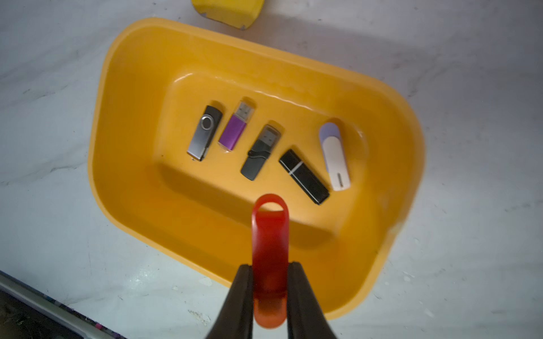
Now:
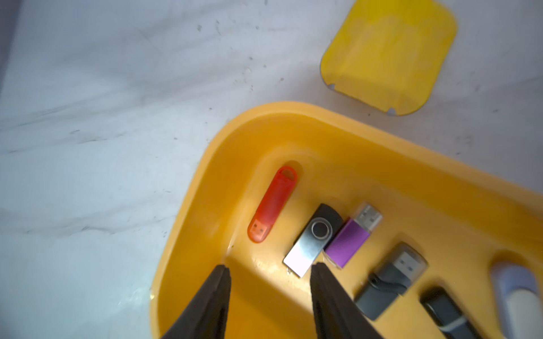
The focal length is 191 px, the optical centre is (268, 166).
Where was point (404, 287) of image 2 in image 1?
[268, 153]
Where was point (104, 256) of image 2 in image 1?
[72, 187]
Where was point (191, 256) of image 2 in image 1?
[123, 155]
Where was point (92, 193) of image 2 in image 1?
[52, 139]
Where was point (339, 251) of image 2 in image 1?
[227, 138]
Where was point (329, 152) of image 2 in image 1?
[214, 69]
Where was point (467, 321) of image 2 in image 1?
[303, 164]
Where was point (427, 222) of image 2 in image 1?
[282, 108]
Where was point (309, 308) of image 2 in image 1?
[217, 186]
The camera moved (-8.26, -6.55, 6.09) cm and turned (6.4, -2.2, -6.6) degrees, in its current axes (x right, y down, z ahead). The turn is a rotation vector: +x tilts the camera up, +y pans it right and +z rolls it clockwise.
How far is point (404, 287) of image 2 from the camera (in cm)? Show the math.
Same point in image 1: (268, 153)
Lens distortion: small, but non-square pixels can throw off triangulation
Estimated depth: about 12.4 cm
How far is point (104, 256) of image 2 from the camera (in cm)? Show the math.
Same point in image 1: (72, 187)
Lens distortion: small, but non-square pixels can throw off triangulation
Estimated depth: about 20.7 cm
